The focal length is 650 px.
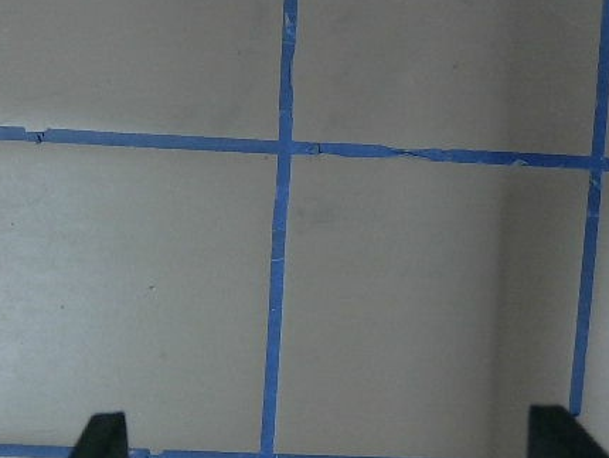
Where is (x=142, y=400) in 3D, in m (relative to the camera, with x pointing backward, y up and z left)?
(-0.499, -0.129, 0.122)

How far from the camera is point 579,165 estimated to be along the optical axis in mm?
499

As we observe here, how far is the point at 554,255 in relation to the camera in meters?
0.508

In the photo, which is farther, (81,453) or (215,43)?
(215,43)

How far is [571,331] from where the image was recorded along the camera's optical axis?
517mm

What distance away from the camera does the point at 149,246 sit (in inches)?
19.03

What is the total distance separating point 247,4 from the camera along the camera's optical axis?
0.465 metres

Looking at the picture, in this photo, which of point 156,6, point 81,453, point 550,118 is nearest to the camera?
point 81,453

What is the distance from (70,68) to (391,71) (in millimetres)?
235

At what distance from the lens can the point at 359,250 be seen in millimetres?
496

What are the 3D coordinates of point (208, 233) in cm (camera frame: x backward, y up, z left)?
(-48.6, -0.3, 7.1)

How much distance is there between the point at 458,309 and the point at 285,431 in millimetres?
161

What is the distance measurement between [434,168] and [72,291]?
284mm

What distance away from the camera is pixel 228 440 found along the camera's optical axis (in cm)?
50.8

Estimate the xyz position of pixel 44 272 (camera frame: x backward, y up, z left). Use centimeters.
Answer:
(-48.0, -3.2, 19.2)

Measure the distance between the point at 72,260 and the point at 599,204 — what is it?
0.398 metres

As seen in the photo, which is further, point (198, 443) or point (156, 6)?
point (198, 443)

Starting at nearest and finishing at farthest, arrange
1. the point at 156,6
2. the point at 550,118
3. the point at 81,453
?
the point at 81,453 < the point at 156,6 < the point at 550,118

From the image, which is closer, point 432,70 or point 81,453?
point 81,453

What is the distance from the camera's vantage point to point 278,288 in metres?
0.495

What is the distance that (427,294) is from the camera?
50.4 centimetres

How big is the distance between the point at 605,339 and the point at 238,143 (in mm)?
319

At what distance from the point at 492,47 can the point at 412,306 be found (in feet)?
0.665
